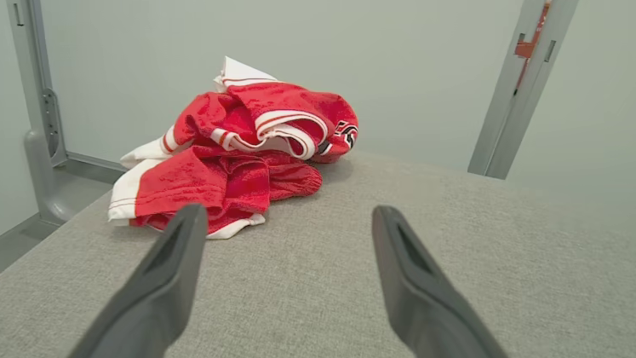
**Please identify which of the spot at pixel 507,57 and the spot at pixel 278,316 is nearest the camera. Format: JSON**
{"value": "spot at pixel 278,316"}

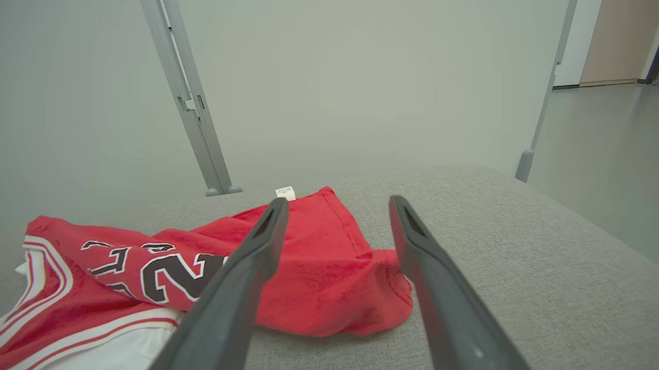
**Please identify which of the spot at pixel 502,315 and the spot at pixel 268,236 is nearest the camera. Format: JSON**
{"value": "spot at pixel 268,236"}

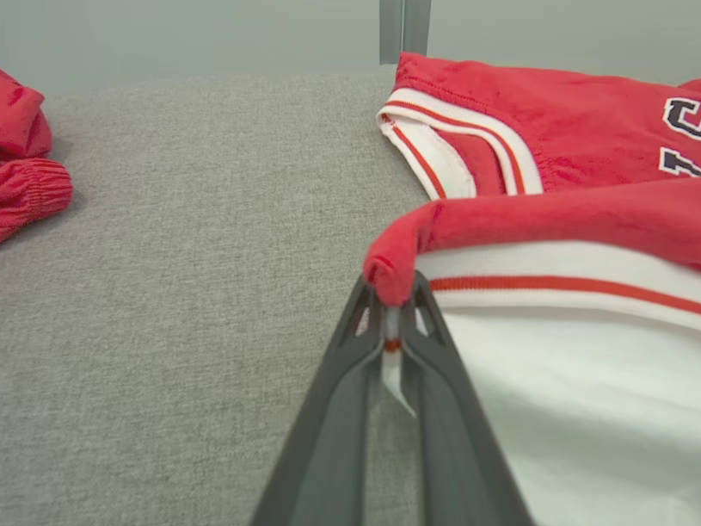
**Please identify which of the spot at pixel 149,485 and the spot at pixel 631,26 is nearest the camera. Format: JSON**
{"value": "spot at pixel 149,485"}

